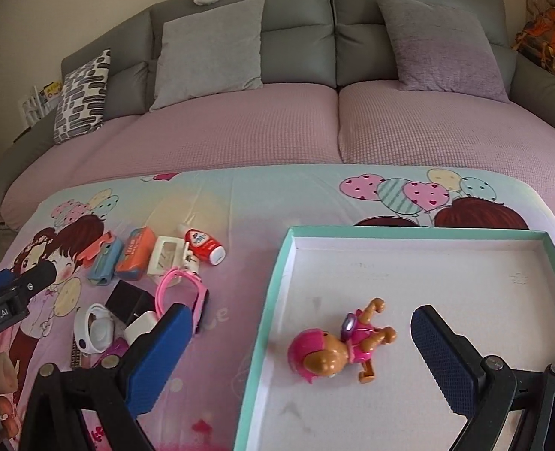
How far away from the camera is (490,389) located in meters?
0.04

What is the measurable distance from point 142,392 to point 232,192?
31.0 cm

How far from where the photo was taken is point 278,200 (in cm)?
33.0

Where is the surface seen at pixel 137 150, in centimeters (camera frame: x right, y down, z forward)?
(-34.6, -18.1, 56.2)

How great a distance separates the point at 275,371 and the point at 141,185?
386 mm

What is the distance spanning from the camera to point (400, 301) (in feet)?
0.66

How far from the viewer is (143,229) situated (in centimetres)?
30.8

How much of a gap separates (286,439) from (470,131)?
22.53 inches

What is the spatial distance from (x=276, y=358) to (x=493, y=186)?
0.36m

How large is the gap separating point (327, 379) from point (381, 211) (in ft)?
0.63

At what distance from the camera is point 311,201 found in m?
0.32

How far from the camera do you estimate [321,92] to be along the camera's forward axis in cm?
72.8

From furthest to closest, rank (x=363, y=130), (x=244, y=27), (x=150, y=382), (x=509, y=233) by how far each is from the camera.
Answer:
(x=244, y=27) → (x=363, y=130) → (x=509, y=233) → (x=150, y=382)

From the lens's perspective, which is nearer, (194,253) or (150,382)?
(150,382)

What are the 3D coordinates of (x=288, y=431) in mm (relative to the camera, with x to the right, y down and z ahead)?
(4, 149, 149)

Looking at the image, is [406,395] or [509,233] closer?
[406,395]

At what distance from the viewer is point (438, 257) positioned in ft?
0.73

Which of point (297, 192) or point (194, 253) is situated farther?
point (297, 192)

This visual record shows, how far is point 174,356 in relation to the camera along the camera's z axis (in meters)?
0.09

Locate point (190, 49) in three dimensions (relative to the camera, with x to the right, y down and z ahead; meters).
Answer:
(-0.302, -0.582, 0.701)

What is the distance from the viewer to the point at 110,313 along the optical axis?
0.25m

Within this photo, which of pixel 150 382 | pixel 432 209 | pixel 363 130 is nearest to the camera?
pixel 150 382

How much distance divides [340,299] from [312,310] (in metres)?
0.03
